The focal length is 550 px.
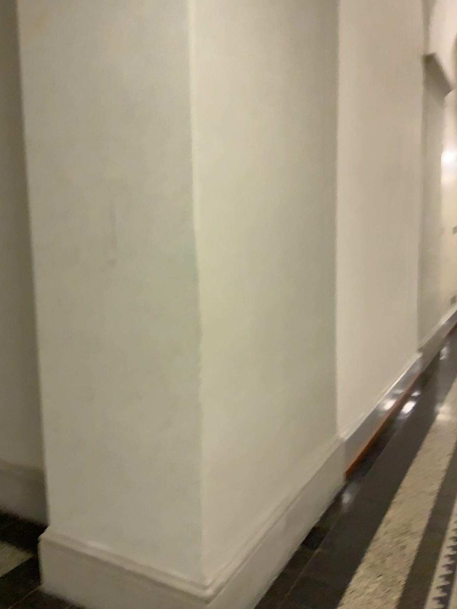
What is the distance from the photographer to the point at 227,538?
2.11 metres

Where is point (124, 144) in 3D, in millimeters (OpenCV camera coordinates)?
(-354, -542, 1840)

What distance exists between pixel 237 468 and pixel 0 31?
233cm

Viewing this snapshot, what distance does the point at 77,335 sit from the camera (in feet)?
6.75

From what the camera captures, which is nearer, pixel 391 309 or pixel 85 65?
pixel 85 65

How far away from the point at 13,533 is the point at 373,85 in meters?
3.19

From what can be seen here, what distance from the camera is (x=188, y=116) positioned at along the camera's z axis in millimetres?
1707

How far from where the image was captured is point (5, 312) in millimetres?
2815

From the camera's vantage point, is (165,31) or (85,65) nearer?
(165,31)

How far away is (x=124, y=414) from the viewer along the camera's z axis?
201 centimetres

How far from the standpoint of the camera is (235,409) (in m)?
2.06

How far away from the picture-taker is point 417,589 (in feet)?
7.31

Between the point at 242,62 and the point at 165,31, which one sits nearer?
the point at 165,31

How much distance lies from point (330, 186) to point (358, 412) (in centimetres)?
161

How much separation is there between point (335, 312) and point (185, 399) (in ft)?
5.40

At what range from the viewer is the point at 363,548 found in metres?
2.55

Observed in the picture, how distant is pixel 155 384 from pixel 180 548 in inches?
23.3

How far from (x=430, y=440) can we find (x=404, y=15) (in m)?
2.78

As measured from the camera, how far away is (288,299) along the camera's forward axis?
2322 mm

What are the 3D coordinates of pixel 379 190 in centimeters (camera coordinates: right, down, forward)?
(108, -82, 393)

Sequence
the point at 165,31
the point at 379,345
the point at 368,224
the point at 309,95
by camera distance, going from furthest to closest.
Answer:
the point at 379,345 > the point at 368,224 > the point at 309,95 > the point at 165,31

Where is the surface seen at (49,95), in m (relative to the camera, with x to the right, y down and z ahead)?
(-0.65, -0.76, 1.97)

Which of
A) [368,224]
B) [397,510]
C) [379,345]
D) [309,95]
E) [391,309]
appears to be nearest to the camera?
[309,95]
